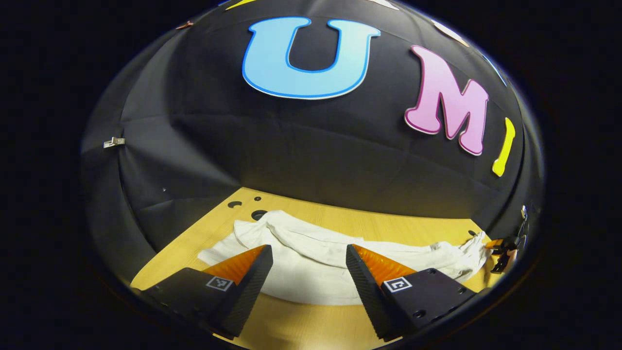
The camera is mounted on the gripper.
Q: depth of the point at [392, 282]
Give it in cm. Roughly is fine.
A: 6
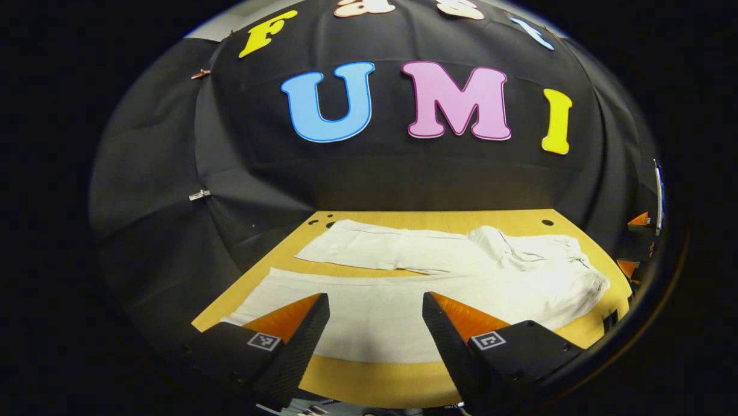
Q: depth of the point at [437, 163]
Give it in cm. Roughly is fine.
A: 58
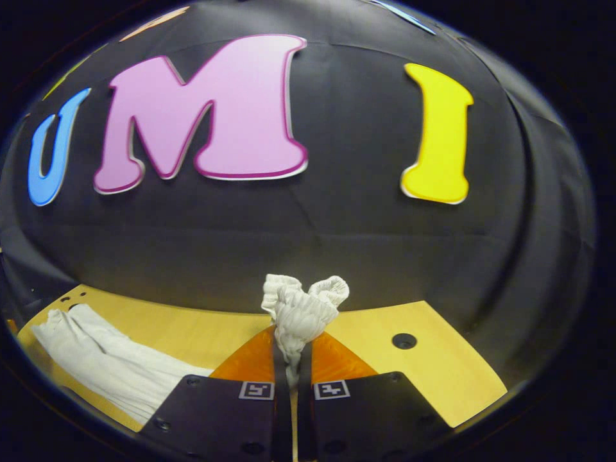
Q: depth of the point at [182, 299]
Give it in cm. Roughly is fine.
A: 38
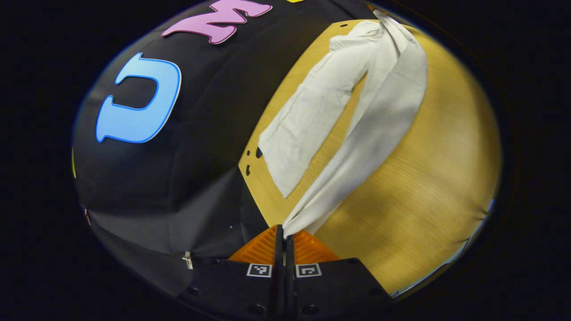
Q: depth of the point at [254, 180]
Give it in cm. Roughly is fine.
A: 49
